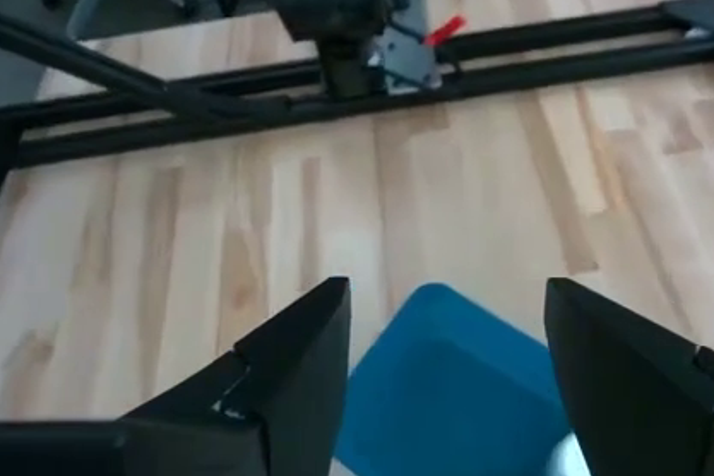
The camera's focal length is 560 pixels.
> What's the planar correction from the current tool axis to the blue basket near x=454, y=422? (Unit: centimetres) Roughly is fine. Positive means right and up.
2, -22
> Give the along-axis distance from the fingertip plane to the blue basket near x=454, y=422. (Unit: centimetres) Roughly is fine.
21
